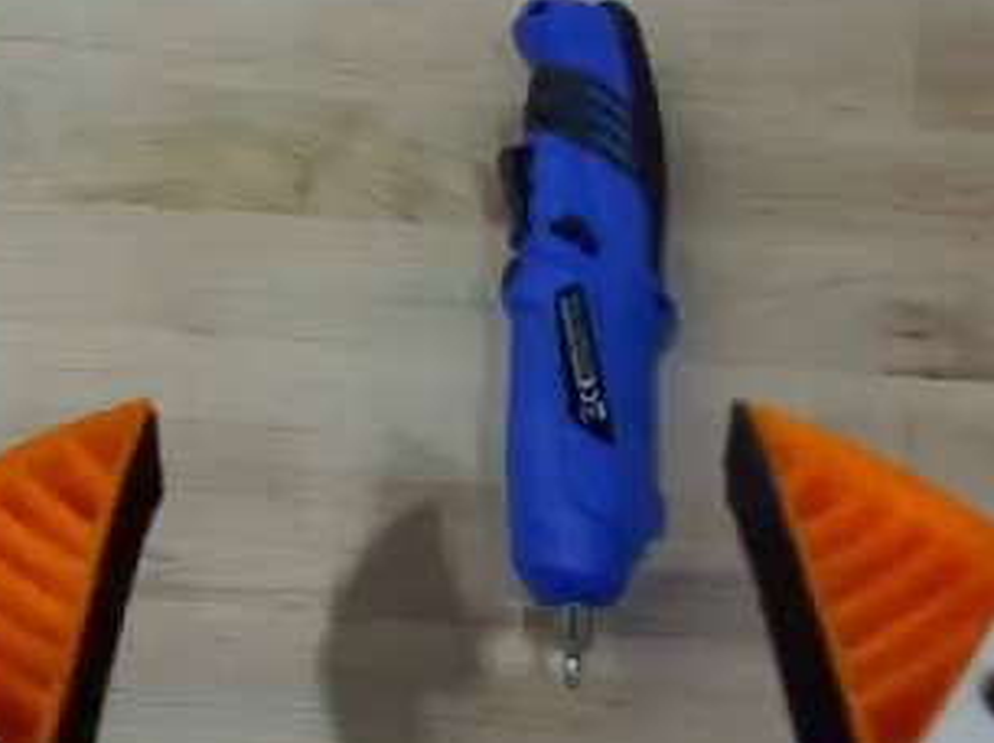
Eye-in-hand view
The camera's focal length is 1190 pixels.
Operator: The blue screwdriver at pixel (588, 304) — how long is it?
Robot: 8.0 inches
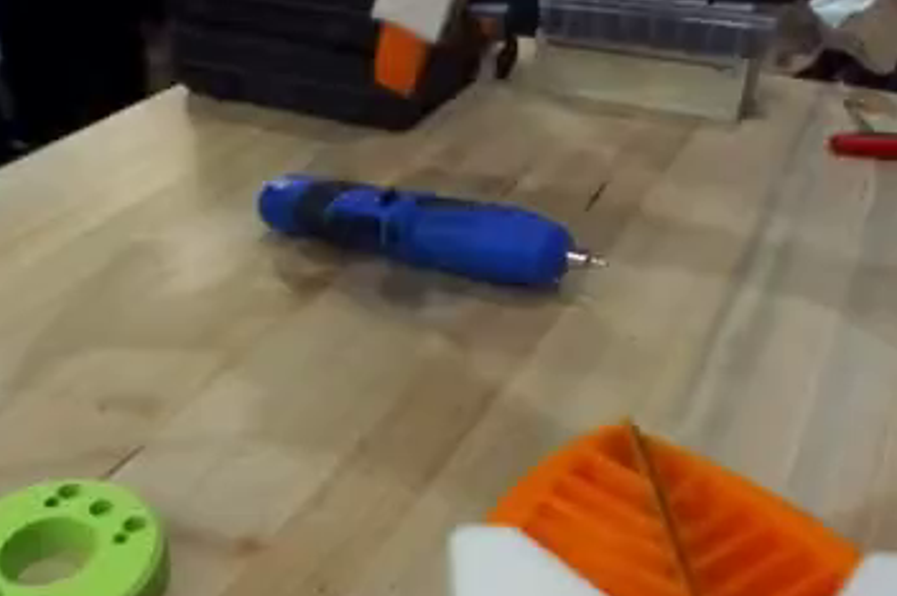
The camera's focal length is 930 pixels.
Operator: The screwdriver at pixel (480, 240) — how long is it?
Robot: 8.9 inches
